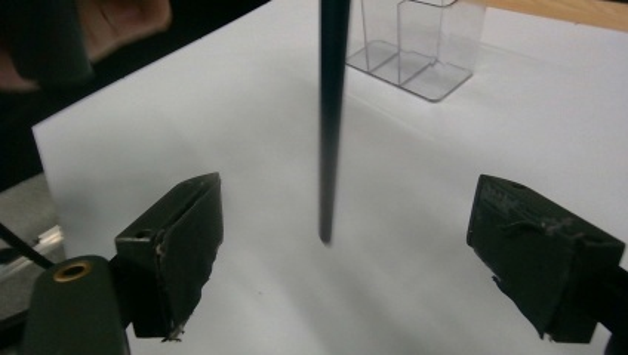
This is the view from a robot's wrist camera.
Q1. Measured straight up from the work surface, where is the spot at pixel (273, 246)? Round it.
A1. It's 0.00 m up.

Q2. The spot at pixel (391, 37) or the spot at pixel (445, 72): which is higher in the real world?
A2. The spot at pixel (391, 37) is higher.

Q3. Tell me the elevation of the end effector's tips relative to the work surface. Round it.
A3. I'd estimate 0.11 m.

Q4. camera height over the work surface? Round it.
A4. It's 0.20 m up.

